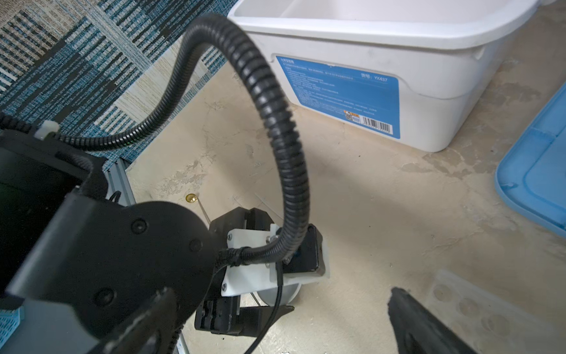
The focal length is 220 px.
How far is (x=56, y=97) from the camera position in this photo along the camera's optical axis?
20.29 inches

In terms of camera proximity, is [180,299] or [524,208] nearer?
[180,299]

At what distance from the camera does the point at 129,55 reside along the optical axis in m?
0.559

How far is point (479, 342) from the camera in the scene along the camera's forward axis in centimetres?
19.4

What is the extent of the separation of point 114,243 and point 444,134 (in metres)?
0.299

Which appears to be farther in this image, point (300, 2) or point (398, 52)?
point (300, 2)

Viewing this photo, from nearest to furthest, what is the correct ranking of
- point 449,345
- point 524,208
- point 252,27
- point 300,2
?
point 449,345
point 524,208
point 252,27
point 300,2

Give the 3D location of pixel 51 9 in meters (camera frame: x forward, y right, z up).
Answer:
(0.452, -0.476, 0.322)

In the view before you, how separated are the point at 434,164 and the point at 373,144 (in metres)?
0.080

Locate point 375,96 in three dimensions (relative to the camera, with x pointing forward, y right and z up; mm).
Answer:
(251, 105, 86)

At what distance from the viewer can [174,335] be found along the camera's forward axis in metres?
0.103

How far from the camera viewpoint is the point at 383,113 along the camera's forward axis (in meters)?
0.267

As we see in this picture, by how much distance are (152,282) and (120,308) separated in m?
0.014

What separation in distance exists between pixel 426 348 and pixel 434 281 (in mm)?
194

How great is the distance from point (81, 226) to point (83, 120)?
66.1 cm

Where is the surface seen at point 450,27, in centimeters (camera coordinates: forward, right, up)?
(14.4, 10.9, 9.1)

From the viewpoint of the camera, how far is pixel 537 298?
0.192 meters

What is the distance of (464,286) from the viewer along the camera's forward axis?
21.4cm

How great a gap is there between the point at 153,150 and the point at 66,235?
57.5 cm

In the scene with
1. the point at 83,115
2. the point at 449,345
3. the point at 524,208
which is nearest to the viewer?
the point at 449,345

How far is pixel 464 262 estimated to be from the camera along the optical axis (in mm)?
222

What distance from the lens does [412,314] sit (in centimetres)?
7.9

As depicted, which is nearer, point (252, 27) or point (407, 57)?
point (407, 57)
